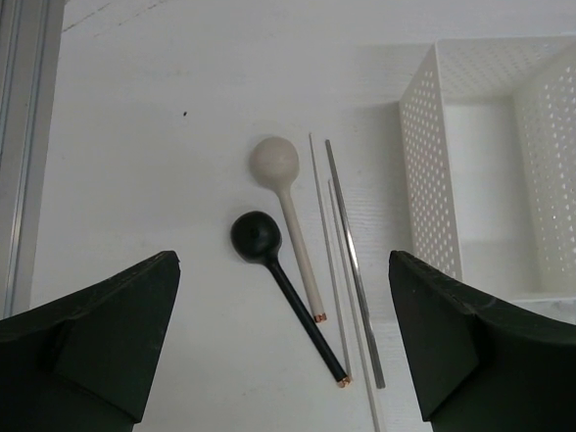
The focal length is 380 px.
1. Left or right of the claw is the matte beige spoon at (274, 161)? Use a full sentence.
The matte beige spoon at (274, 161) lies to the gripper's left.
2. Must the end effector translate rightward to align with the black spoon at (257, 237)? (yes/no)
No
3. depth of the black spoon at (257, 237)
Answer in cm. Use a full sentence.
Measured from the camera, the black spoon at (257, 237) is 33.7 cm away.
